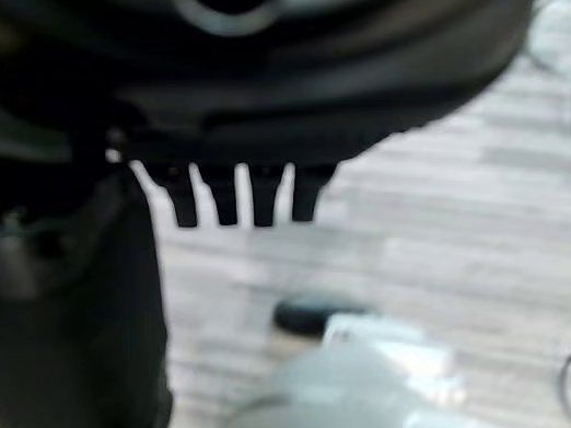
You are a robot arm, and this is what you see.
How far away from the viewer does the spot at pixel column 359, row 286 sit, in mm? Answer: 622
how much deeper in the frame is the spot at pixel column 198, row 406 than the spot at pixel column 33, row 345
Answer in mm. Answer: 539
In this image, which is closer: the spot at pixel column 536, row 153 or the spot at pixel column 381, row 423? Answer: spot at pixel column 381, row 423
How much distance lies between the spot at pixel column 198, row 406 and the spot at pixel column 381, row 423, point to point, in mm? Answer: 538
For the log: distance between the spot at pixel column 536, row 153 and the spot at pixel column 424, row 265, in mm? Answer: 303
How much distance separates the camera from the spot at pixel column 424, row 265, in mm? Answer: 622
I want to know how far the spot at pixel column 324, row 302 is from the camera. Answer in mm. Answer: 618
